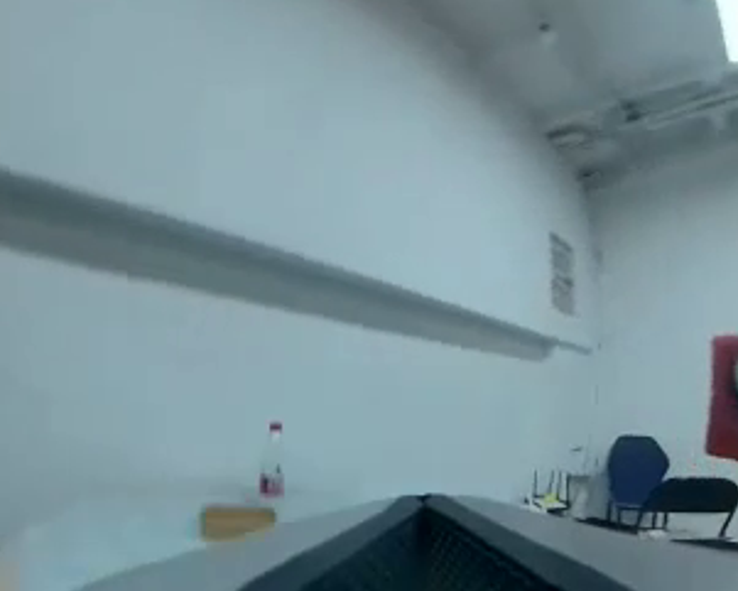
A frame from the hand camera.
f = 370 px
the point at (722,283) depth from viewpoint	1.74 metres
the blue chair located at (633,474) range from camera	1.83 metres
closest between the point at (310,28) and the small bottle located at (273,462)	the small bottle located at (273,462)
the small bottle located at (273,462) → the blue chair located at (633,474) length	2.22 metres
